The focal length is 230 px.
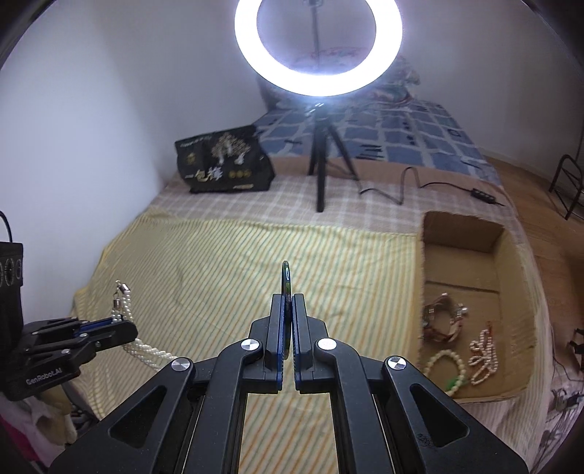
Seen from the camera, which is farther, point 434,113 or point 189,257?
point 434,113

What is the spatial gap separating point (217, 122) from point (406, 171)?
708 mm

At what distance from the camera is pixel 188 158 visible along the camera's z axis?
49.0 cm

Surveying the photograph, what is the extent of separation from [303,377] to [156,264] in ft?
1.374

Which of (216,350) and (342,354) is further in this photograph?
(216,350)

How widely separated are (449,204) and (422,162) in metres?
0.208

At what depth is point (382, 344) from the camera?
0.236 meters

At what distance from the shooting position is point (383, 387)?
6.2 centimetres

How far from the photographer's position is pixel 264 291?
1.046 ft

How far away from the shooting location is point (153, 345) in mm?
281

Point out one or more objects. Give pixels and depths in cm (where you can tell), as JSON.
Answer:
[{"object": "thin dark bangle", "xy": [285, 281]}, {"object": "black tripod", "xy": [321, 164], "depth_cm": 39.6}, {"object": "light bead bracelet", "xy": [447, 368]}, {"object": "striped sheet", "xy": [226, 263], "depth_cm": 36.9}]

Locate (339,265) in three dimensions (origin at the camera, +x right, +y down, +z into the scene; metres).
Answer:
(0.078, 0.035, 0.327)

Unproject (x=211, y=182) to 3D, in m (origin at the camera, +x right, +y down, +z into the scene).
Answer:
(-0.182, -0.144, 0.510)

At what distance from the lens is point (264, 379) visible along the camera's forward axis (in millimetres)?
66

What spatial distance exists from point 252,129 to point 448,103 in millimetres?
1467

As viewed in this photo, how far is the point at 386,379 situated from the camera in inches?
2.40

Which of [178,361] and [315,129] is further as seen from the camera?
[315,129]

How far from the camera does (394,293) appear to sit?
0.278 m
